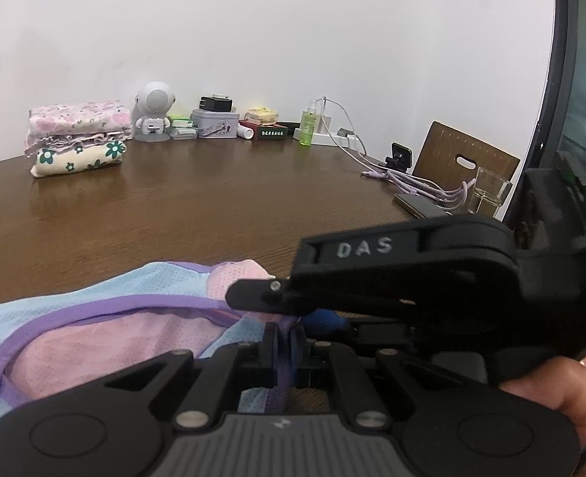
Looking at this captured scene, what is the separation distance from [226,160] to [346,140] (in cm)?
48.3

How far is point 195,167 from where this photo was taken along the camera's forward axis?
47.1cm

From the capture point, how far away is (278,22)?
2.279 ft

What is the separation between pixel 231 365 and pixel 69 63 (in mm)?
699

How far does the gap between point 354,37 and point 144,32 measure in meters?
0.69

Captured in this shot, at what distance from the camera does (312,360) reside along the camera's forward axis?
3.86 inches

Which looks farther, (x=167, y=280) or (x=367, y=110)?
(x=367, y=110)

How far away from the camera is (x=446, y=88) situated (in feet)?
3.86

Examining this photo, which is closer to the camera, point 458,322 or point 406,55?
point 458,322

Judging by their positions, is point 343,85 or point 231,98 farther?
point 343,85

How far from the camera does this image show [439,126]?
1.08 m

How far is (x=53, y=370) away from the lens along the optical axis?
11.8 centimetres

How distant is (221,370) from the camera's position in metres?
0.08

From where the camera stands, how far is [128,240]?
0.835ft

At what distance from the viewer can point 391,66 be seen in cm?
103.9

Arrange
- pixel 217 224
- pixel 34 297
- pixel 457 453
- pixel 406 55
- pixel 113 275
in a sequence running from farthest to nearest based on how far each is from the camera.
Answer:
pixel 406 55 > pixel 217 224 > pixel 113 275 > pixel 34 297 > pixel 457 453

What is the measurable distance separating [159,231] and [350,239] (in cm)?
22.6

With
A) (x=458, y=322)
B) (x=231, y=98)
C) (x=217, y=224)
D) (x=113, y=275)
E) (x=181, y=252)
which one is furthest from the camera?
(x=231, y=98)

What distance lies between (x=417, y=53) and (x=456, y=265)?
1.42m

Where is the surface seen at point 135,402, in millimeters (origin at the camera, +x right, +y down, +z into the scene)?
(-37, 38, 57)

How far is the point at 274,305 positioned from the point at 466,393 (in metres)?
0.11

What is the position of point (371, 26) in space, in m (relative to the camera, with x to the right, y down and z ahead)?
(0.286, -0.769, 0.881)

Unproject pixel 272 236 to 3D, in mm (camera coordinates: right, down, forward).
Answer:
(-22, -2, 314)
